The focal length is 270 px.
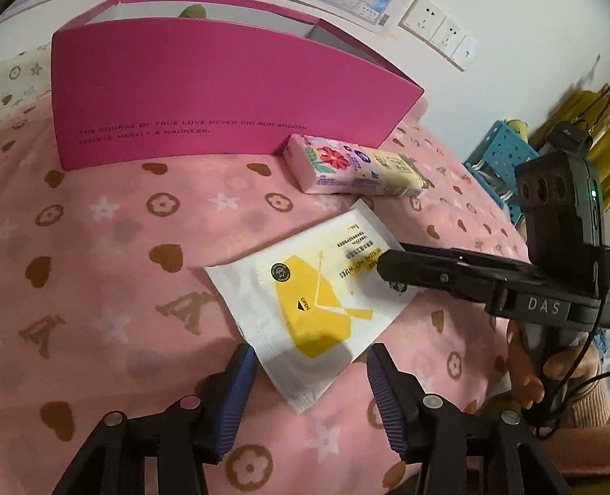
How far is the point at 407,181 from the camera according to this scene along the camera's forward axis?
25.1 centimetres

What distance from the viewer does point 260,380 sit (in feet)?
0.371

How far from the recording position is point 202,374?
105 mm

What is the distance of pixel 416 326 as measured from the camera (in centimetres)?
16.9

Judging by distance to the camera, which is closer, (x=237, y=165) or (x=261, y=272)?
(x=261, y=272)

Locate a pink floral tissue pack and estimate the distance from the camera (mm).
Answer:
(334,165), 204 mm

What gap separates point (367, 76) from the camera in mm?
185

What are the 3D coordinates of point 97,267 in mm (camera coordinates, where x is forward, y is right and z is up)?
(112, -108, -6)

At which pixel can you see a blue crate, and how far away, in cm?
(502, 154), 71.9 cm

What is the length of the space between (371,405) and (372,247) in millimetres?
102

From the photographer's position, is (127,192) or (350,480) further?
(127,192)

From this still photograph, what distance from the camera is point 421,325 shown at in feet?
0.562

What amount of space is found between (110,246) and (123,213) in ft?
0.080

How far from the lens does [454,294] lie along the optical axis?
0.139m

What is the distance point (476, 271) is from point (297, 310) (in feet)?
0.324

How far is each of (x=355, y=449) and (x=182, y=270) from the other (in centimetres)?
12.7

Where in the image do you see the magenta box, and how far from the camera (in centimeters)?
(205, 105), 15.9 centimeters

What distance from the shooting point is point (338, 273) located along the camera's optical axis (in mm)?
159

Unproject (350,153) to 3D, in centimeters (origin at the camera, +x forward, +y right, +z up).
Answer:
(22.8, 3.9, 8.3)

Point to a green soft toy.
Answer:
[193, 12]

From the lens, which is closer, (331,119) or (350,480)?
(350,480)
